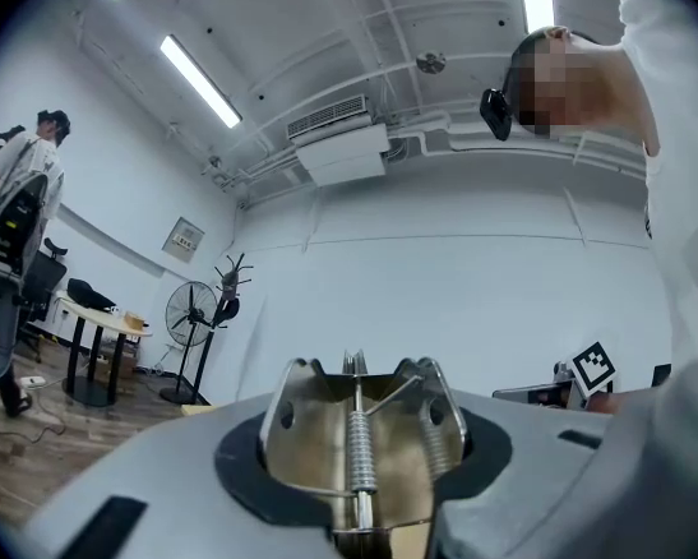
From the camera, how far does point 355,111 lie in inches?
55.10

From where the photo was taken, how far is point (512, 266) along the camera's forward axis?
3.761 ft

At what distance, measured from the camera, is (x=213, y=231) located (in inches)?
112.83

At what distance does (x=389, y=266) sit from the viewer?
159.3 centimetres

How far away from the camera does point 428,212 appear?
5.503 ft

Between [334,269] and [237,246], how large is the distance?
2.079 meters

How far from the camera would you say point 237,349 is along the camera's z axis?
6.384 ft

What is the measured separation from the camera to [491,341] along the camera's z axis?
3.330ft

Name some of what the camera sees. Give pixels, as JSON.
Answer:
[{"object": "coil spring", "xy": [356, 444]}]

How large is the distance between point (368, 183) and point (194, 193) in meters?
2.700

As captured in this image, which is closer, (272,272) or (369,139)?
(369,139)

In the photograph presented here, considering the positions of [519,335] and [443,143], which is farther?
[443,143]

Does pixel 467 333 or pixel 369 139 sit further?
pixel 369 139

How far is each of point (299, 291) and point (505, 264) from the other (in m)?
1.825

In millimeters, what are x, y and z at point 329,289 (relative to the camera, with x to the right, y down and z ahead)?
(-176, 87, 1754)

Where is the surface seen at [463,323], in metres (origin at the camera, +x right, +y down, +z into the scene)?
(0.769, 0.292, 1.146)

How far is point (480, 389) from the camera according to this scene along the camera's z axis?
0.920m

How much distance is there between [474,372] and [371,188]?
2106mm
